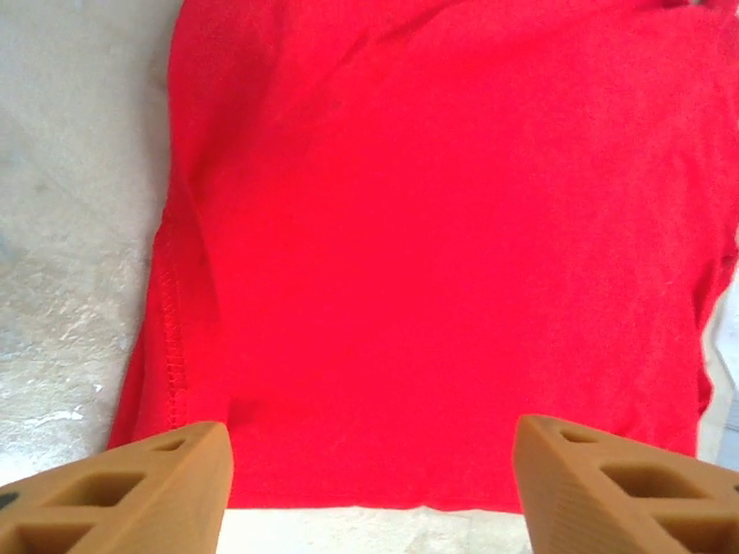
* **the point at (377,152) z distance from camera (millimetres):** 211
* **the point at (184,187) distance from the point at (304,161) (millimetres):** 51
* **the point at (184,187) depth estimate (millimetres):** 159
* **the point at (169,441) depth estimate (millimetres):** 82
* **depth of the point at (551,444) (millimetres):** 76
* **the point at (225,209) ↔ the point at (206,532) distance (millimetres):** 115
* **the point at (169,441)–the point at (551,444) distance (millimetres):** 68
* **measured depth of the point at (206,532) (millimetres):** 82
